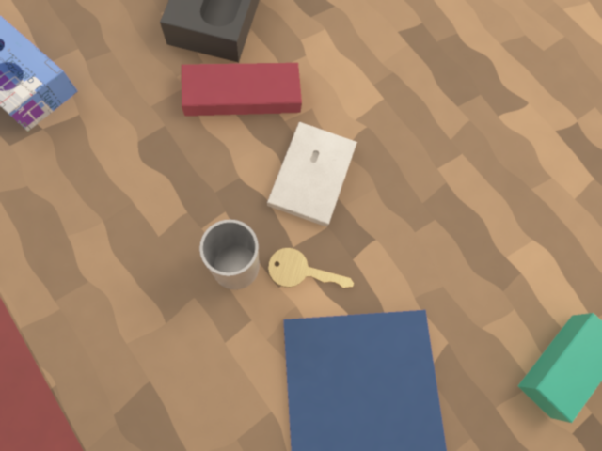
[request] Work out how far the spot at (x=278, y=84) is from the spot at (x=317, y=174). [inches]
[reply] 3.0 inches
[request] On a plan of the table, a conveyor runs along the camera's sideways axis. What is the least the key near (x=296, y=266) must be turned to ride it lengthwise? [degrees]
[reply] 5°
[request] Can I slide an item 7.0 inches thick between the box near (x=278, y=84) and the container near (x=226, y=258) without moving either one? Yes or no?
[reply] no
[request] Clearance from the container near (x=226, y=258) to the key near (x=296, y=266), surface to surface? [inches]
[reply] 0.3 inches
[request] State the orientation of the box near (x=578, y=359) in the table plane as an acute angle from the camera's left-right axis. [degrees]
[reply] 45°
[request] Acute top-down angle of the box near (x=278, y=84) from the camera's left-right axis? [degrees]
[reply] 5°
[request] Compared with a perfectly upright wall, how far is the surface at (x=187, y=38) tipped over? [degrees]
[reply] 0°
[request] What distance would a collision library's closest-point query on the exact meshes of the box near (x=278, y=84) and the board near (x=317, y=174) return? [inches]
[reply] 0.5 inches
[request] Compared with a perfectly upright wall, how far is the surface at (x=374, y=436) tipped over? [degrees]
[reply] 90°
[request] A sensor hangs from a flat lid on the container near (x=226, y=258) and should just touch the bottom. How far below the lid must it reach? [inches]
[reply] 2.2 inches
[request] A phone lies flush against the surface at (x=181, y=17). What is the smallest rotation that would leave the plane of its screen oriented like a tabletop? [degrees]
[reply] 0°
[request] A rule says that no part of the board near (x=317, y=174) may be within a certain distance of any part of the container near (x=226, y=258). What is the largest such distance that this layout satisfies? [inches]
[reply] 1.3 inches
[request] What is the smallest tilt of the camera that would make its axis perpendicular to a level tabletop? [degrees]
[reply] 17°
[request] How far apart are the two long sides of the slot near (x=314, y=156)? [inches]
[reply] 0.2 inches
